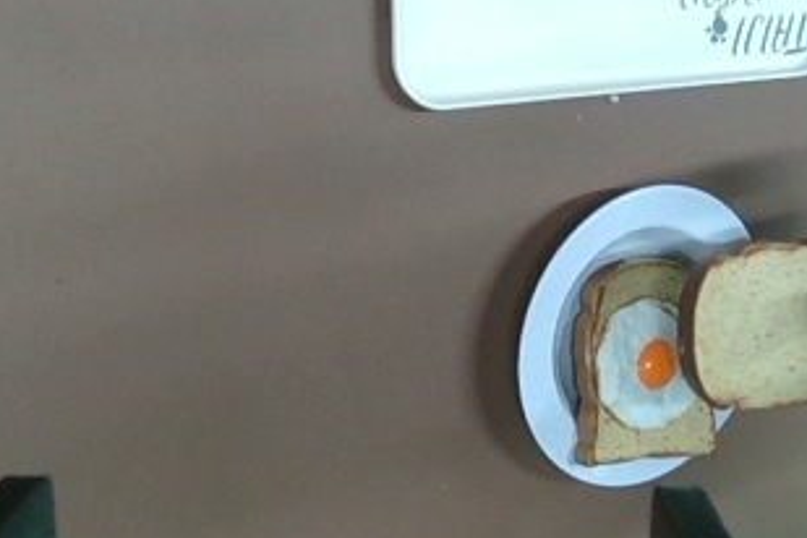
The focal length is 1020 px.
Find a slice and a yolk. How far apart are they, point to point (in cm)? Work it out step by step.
Slice: pixel (766, 343), depth ≈ 69.8 cm
Yolk: pixel (656, 366), depth ≈ 70.3 cm
Gap across the image ≈ 7.7 cm
Depth gap = 70.3 − 69.8 = 0.5 cm
Total distance = √(gap across the image² + depth gap²) = √(7.7² + 0.5²) = 7.7 cm
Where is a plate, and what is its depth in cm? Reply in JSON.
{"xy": [675, 223], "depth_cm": 71.1}
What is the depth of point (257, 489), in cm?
63.1
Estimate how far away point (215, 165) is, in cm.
58.7
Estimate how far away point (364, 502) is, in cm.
66.9
